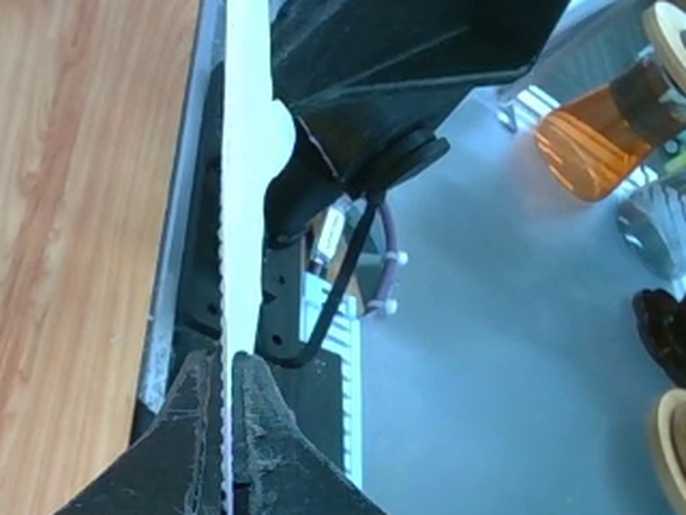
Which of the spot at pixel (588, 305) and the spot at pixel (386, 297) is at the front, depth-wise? The spot at pixel (386, 297) is closer.
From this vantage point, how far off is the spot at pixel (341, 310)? 0.539 meters.
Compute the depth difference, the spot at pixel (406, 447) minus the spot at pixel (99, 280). Looks like 0.083 meters.
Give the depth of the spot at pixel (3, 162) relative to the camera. Its depth is about 0.430 meters.
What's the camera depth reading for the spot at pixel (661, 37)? I'd say 0.732 meters.
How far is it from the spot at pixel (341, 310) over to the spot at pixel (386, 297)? roughly 0.037 meters
